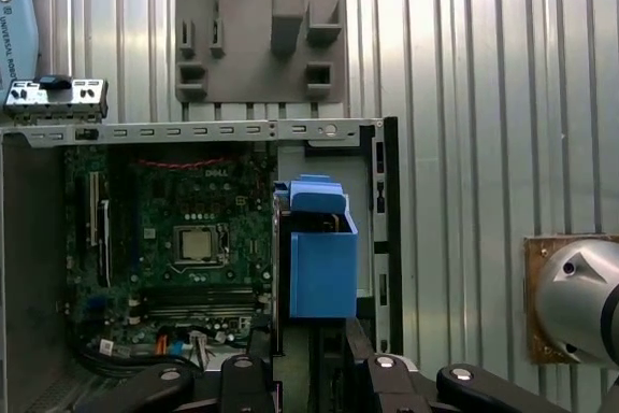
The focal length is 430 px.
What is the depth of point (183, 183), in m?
0.504
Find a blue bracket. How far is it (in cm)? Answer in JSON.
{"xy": [322, 256], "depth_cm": 12.7}
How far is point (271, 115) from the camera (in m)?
0.526
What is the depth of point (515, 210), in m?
0.533
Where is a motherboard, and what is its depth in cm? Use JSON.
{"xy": [170, 219], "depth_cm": 50.3}
